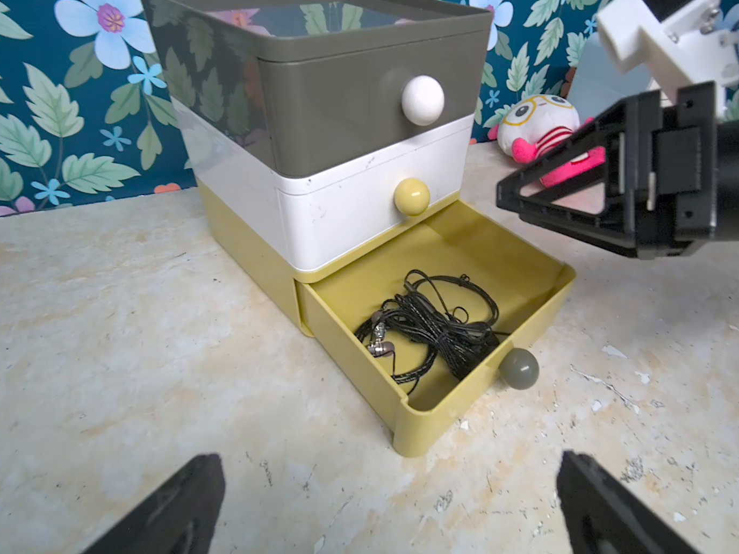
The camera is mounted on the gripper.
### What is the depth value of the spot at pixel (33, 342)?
The spot at pixel (33, 342) sits about 32.6 centimeters away.

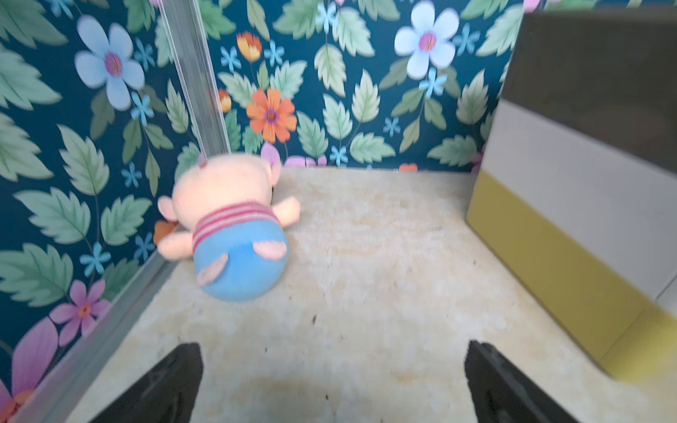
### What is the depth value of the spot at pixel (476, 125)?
The spot at pixel (476, 125) sits about 45.0 centimeters away.

